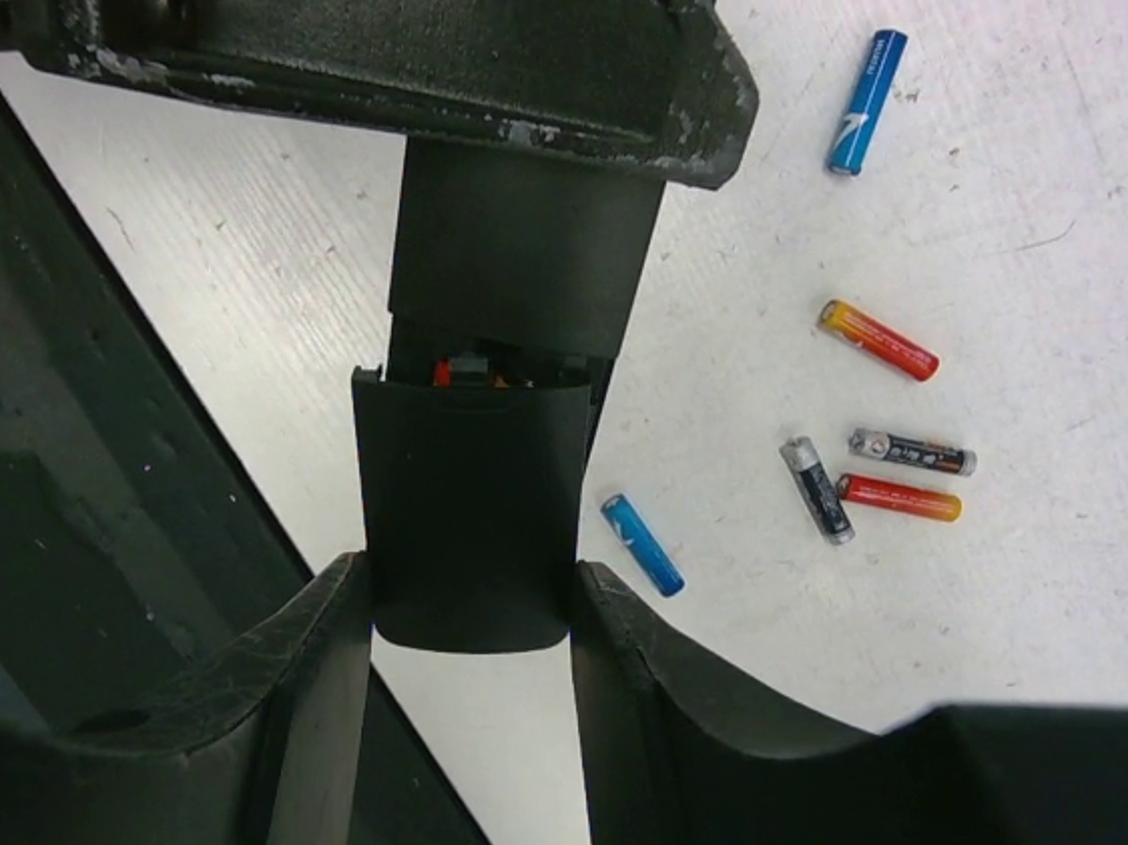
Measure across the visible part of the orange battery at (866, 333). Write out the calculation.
Real size ≈ 4.5 cm
Opposite edges: (823, 309), (936, 371)
Size in the image = √((936 − 823)² + (371 − 309)²) = 129 px
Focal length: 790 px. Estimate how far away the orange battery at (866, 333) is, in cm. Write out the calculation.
Distance from the camera = focal length × real size ÷ size in the image = 790 × 4.5 ÷ 129 = 27.6 cm
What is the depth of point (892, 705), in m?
0.32
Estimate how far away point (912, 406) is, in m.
0.29
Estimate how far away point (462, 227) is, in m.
0.12
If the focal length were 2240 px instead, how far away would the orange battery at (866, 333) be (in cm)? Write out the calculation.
Distance from the camera = focal length × real size ÷ size in the image = 2240 × 4.5 ÷ 129 = 78.1 cm
